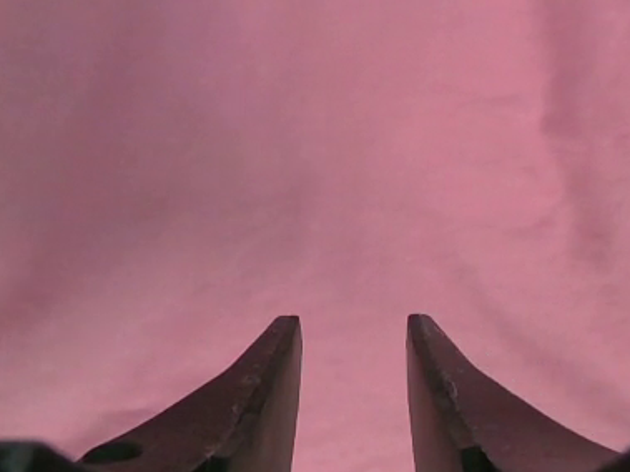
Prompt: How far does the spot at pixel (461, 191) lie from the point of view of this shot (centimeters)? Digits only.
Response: 20

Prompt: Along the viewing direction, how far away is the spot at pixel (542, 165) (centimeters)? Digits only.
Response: 21

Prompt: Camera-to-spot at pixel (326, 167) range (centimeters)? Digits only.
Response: 19

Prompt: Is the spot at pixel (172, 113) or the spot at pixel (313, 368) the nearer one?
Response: spot at pixel (172, 113)

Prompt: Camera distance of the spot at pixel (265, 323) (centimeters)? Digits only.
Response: 20

